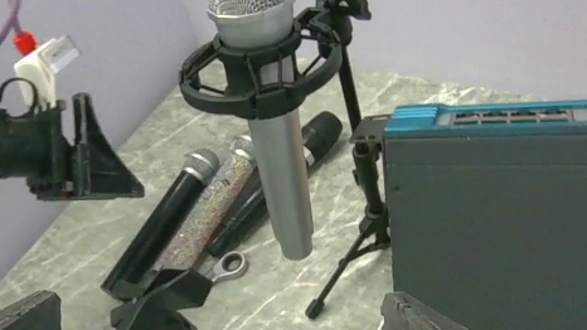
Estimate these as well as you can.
The side offset from the fingertips to the microphone near (x=279, y=136) works out to 3.0 cm right.
Depth-wise, along the approach, the microphone near (x=279, y=136) lies in front of the fingers by 18.9 cm.
